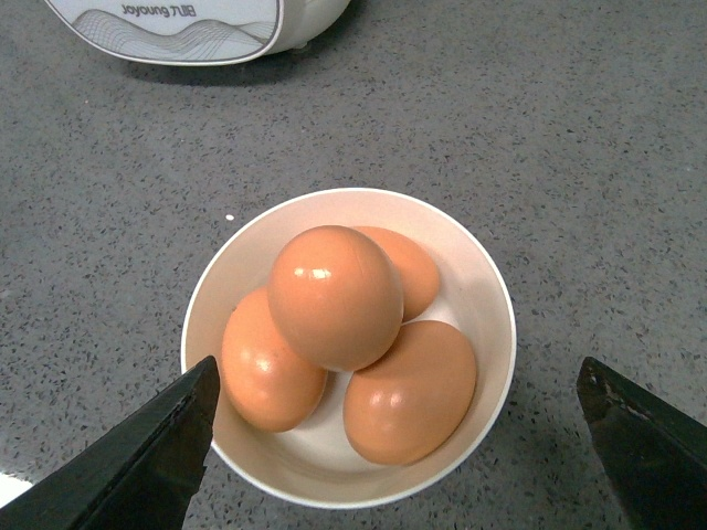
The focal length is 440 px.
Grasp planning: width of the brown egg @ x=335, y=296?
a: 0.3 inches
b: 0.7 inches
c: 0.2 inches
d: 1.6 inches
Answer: d
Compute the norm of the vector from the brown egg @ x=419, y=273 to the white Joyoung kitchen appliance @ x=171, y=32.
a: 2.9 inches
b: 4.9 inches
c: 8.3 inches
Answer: c
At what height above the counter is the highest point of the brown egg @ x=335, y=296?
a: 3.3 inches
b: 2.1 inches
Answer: a
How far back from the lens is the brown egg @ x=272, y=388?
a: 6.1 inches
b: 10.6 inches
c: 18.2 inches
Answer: a
